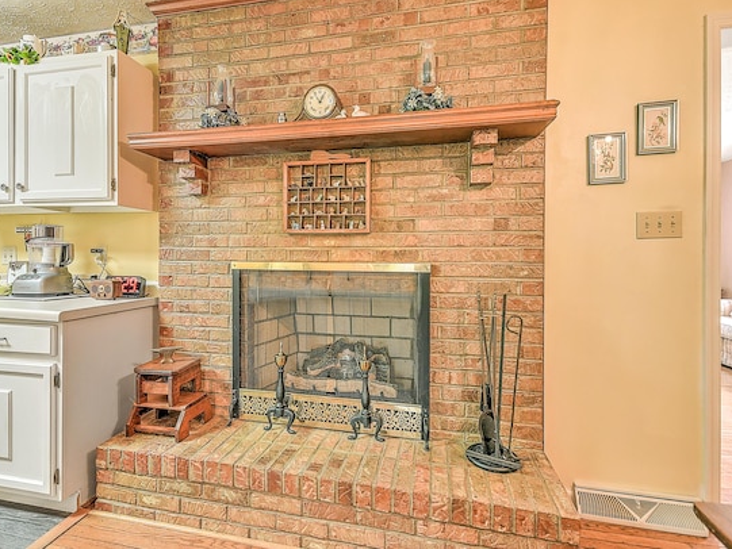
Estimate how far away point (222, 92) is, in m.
2.006
